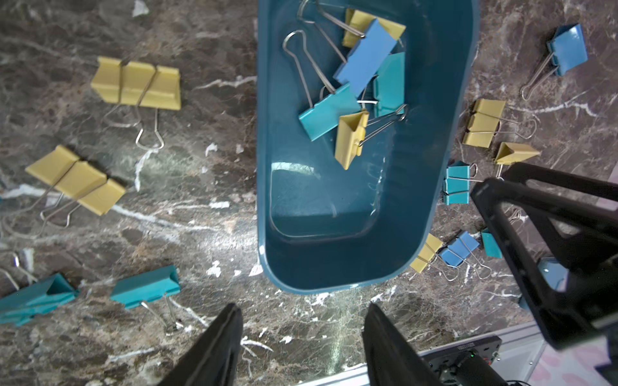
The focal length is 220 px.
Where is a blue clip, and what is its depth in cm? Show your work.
Position in the image: (372, 49)
Edges: (352, 48), (379, 67)
Span in the image = sqrt((379 - 352)^2 + (67 - 48)^2) = 33 px
True span ≈ 2.8 cm
Distance = focal length * true span / span in the image = 220 * 2.8 / 33 = 18.7 cm
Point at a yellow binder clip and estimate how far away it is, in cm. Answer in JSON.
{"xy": [69, 176], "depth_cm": 16.0}
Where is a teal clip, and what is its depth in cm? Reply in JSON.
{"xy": [320, 118], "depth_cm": 19.4}
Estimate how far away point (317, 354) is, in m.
0.317
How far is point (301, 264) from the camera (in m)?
0.219
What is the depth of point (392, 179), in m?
0.239
